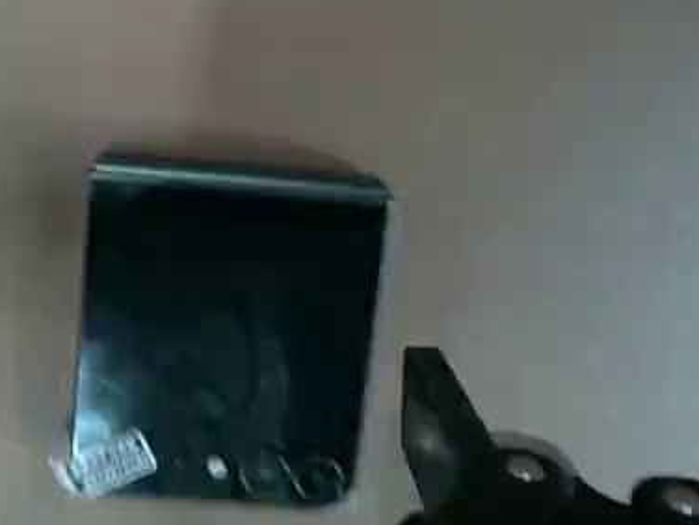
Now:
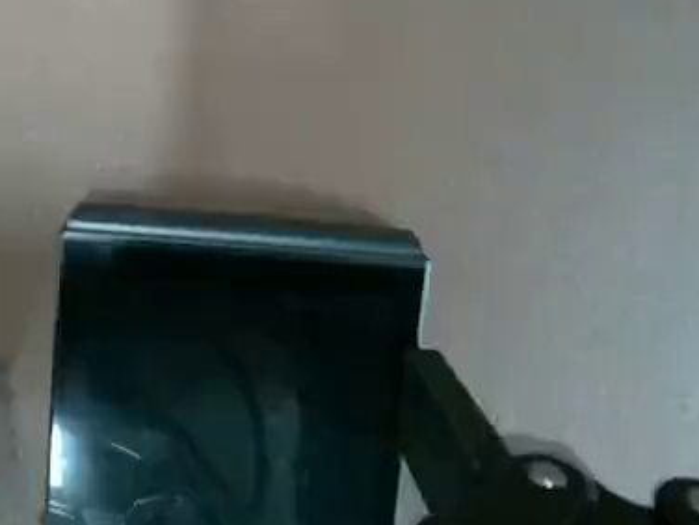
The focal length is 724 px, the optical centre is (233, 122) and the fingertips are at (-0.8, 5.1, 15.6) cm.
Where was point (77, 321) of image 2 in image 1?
[101, 253]
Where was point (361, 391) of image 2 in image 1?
[341, 310]
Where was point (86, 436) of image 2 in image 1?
[108, 355]
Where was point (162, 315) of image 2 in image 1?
[179, 242]
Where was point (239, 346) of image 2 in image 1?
[238, 276]
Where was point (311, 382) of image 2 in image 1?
[295, 308]
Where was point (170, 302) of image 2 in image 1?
[185, 231]
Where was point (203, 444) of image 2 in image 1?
[205, 363]
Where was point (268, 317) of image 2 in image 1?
[264, 244]
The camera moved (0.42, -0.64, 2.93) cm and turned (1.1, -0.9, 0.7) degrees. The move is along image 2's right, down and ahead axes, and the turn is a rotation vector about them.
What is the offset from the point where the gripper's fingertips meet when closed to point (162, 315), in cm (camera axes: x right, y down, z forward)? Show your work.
In image 1: (179, 242)
Lens distortion: small
Corrected for the turn = (179, 242) rotated by (-1.1, 0.9, -0.7) degrees = (192, 257)
Shift in y = 257 − 315 = -58 px
Pixels from centre = 257 − 122 = 135 px
Depth = (focal length × move down − pixels from centre × move ahead) ÷ shift = (724 × (-0.64) − 135 × 2.93) ÷ (-58) = (-463.36 − 395.55) ÷ (-58) = -858.91 ÷ (-58) = 14.8 cm
Right of the camera = (x − centre x) × depth ÷ focal length = (162 − 233) × 14.8 ÷ 724 = -1.5 cm
Down from the camera = (y − centre y) × depth ÷ focal length = (315 − 122) × 14.8 ÷ 724 = 3.9 cm
Offset = (right, down, depth) − fingertips = (-1.5, 3.9, 14.8) − (-0.8, 5.1, 15.6) = (-0.7, -1.2, -0.8) cm
Would closing now pinch that exact spot? maybe
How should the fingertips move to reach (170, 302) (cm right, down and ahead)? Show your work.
In image 1: (185, 231)
Lens distortion: small
Corrected for the turn = (185, 231) rotated by (-1.1, 0.9, -0.7) degrees = (198, 246)
Shift in y = 246 − 302 = -56 px
Pixels from centre = 246 − 122 = 124 px
Depth = (focal length × move down − pixels from centre × move ahead) ÷ shift = (724 × (-0.64) − 124 × 2.93) ÷ (-56) = (-463.36 − 363.32) ÷ (-56) = -826.68 ÷ (-56) = 14.8 cm
Right of the camera = (x − centre x) × depth ÷ focal length = (170 − 233) × 14.8 ÷ 724 = -1.3 cm
Down from the camera = (y − centre y) × depth ÷ focal length = (302 − 122) × 14.8 ÷ 724 = 3.7 cm
Offset = (right, down, depth) − fingertips = (-1.3, 3.7, 14.8) − (-0.8, 5.1, 15.6) = (-0.5, -1.4, -0.8) cm
Would closing now pinch that exact spot? maybe
